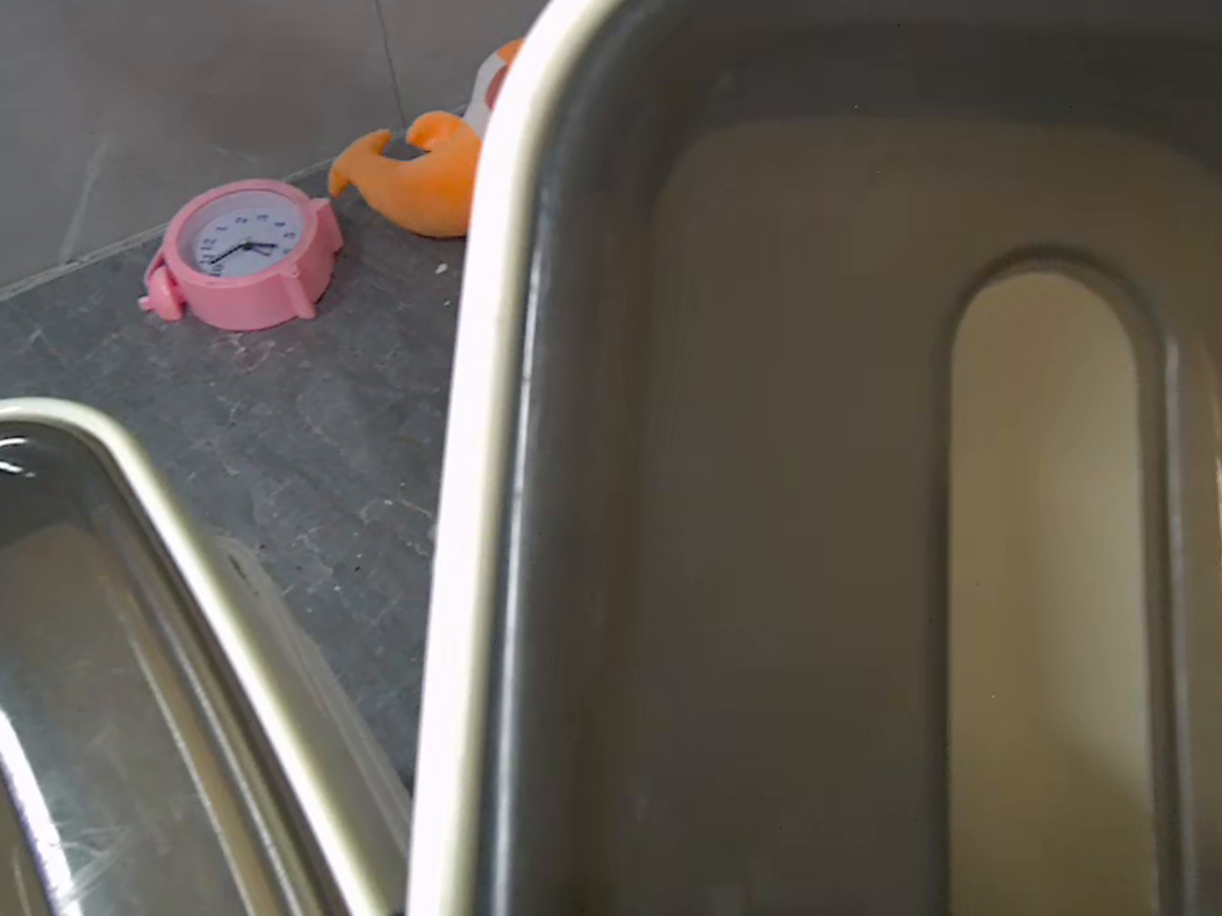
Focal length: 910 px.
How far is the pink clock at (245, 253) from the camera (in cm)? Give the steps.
Actual size ≈ 11.3 cm
Edge pixels: (163, 241), (331, 267)
Apparent size = sqrt((331 - 163)^2 + (267 - 241)^2) = 170 px
Distance = focal length * actual size / apparent size = 910 * 11.3 / 170 = 60.5 cm
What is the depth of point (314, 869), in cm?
16.7
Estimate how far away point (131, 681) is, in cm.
18.5
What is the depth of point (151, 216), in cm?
75.1
